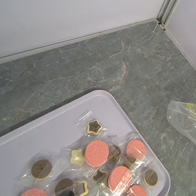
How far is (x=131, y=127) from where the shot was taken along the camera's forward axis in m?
0.409

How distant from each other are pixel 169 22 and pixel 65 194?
66.9 centimetres

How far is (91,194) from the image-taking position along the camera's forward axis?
1.123 feet

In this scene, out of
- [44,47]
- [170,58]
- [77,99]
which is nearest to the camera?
[77,99]

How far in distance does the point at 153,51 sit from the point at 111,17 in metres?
0.154

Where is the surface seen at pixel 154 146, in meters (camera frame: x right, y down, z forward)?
(0.130, 0.108, 0.398)

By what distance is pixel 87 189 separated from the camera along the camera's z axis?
344 millimetres

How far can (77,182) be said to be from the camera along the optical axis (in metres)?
0.353

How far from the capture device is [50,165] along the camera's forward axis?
0.363 m

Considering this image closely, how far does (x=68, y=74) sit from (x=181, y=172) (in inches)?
13.53

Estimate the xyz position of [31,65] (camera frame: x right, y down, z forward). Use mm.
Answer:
(-135, -67, 460)

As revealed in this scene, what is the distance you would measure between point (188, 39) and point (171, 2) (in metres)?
0.132

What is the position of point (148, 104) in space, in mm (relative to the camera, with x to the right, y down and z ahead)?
(130, 15, 446)

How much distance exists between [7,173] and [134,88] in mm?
292

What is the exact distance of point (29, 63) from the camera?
1.512 ft

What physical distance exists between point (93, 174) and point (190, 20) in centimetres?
53.1

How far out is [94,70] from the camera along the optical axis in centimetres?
47.5

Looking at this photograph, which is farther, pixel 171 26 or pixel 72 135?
pixel 171 26

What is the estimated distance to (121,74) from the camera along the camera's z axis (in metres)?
0.478

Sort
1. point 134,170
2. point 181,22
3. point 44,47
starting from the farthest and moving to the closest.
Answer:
point 181,22, point 44,47, point 134,170

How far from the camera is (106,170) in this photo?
35.7 centimetres

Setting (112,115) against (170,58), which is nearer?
(112,115)

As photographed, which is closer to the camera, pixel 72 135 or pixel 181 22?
pixel 72 135
